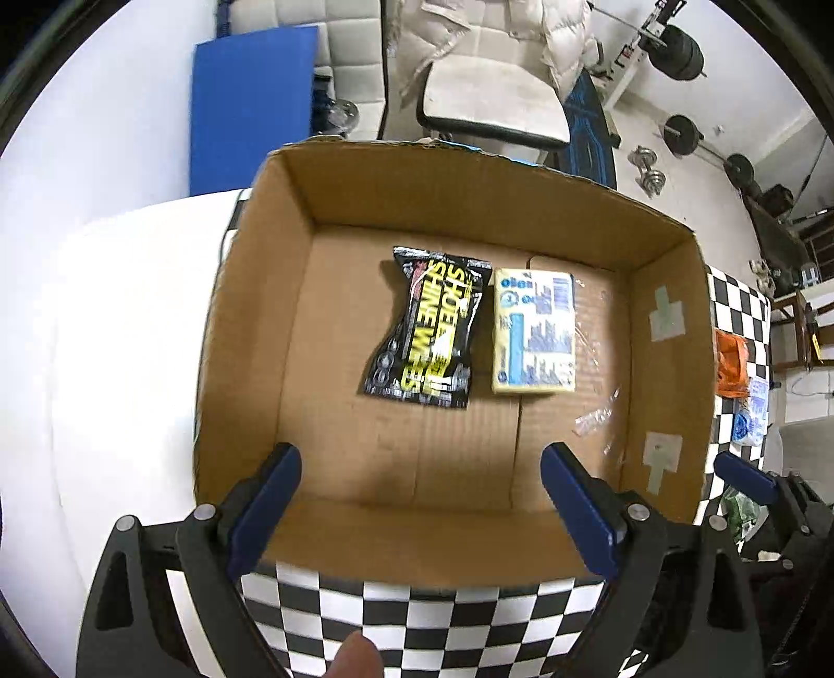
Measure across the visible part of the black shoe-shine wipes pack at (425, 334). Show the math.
True size ~ 12.5 cm
Edges: (413, 402), (441, 252)
Size in pixels = sqrt((441 - 413)**2 + (402 - 252)**2) = 153 px
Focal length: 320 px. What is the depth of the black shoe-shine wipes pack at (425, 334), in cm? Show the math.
Depth = focal length * true size / size in pixels = 320 * 12.5 / 153 = 26.1 cm
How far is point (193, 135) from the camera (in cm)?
47.4
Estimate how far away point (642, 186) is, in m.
1.16
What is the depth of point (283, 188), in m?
0.21
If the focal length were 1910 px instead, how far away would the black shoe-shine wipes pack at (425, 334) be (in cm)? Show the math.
Depth = focal length * true size / size in pixels = 1910 * 12.5 / 153 = 156.0 cm
